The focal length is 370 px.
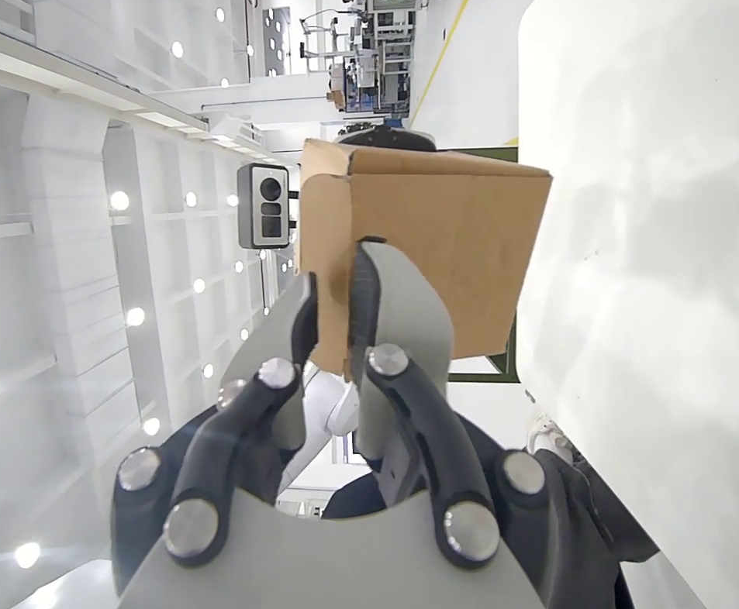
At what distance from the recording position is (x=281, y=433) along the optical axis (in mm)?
84

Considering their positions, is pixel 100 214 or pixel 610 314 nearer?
pixel 610 314

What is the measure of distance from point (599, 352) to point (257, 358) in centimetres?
43.3

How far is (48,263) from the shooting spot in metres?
3.407

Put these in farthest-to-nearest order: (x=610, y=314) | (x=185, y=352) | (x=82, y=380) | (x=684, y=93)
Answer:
(x=185, y=352) > (x=82, y=380) > (x=610, y=314) > (x=684, y=93)

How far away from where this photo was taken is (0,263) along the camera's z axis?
10.224 ft

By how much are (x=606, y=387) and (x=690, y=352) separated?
128 mm

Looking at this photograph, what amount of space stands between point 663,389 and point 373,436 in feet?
1.139

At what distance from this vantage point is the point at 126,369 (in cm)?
420.4

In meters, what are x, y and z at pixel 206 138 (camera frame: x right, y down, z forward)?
(-2.038, -2.079, 4.338)

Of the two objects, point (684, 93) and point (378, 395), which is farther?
point (684, 93)

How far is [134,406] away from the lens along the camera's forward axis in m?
4.313

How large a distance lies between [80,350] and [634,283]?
4.679 meters

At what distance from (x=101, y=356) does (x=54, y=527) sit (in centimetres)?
170.3

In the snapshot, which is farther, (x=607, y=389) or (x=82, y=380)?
(x=82, y=380)

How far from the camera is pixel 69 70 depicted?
2828 mm

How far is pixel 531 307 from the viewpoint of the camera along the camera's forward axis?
22.66 inches

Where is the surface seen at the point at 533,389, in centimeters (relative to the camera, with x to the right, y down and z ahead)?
(25.8, 13.3, 59.6)

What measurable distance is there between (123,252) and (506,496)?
5.155 metres

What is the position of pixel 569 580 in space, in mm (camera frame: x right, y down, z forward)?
(261, 361, 492)

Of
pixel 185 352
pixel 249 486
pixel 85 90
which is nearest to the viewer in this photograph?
pixel 249 486

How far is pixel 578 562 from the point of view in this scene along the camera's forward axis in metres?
0.508

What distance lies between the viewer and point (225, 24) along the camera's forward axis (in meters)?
4.657
